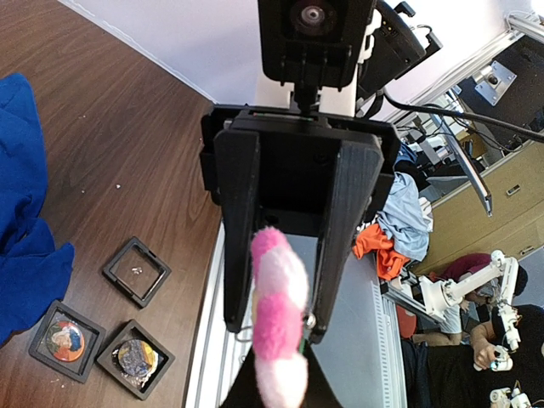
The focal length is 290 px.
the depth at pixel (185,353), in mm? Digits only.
324
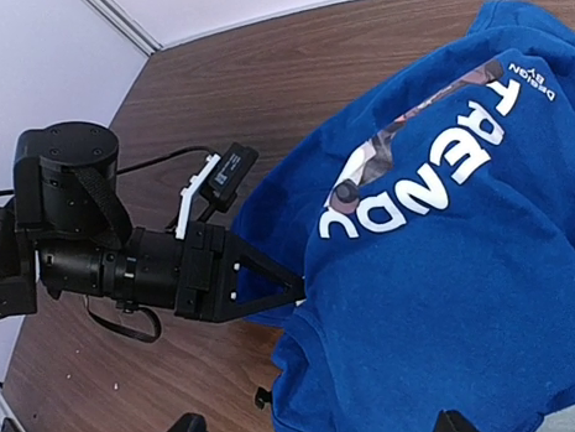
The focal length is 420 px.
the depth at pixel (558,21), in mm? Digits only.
303
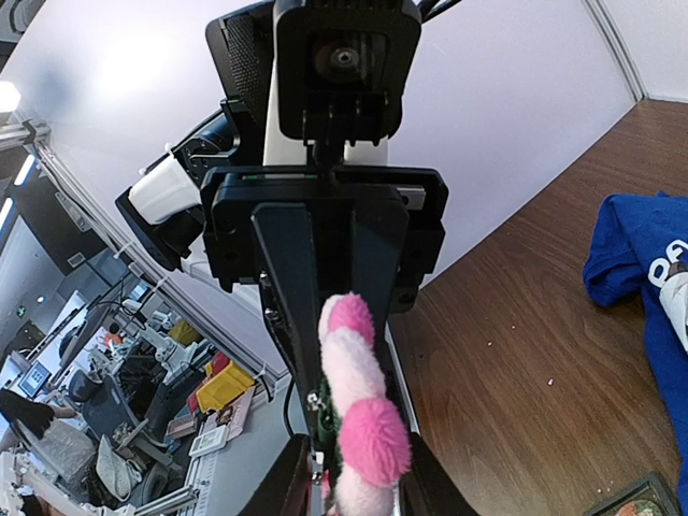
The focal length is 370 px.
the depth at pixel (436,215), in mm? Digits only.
157
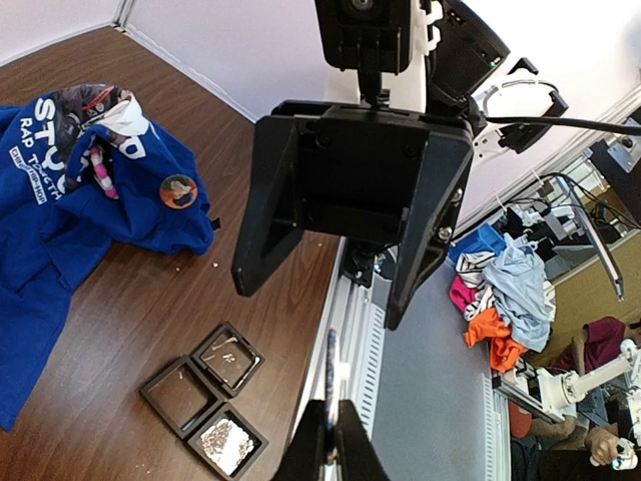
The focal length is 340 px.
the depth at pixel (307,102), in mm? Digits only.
168
